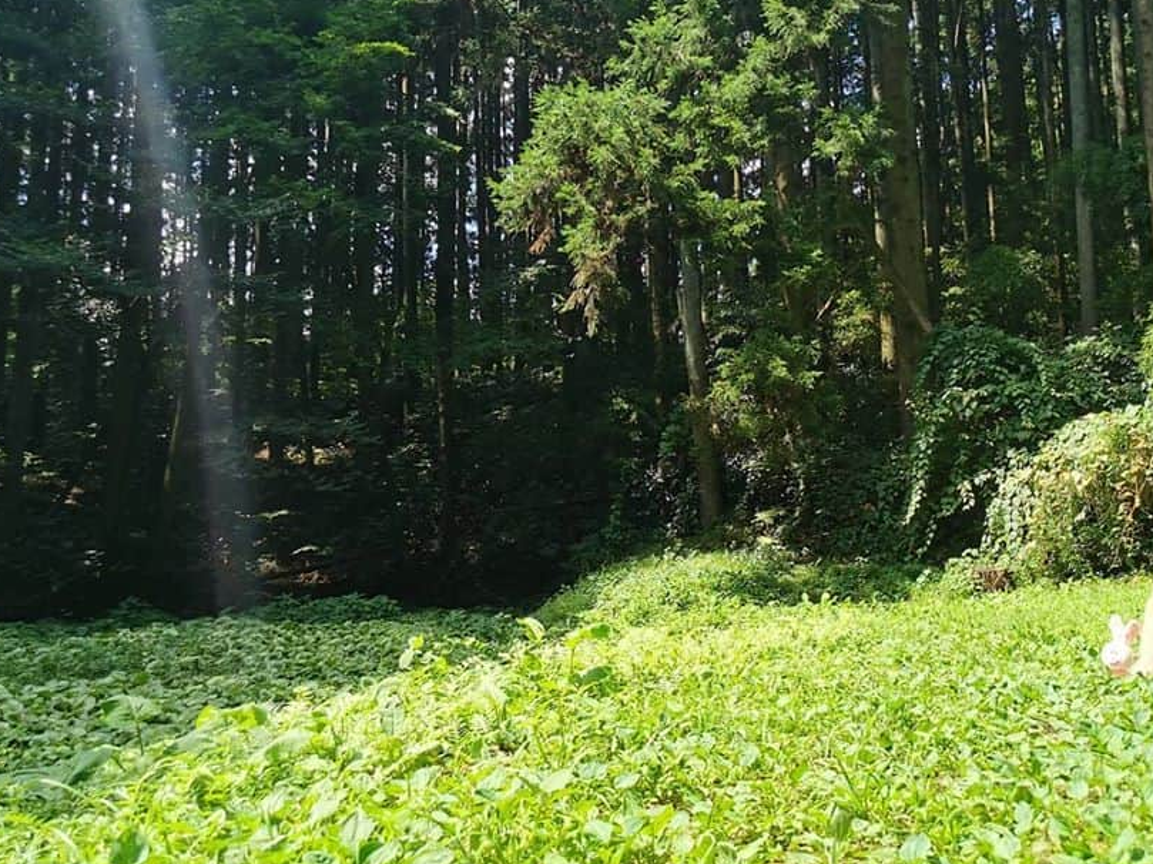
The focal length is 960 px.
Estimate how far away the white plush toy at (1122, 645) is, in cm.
427.3
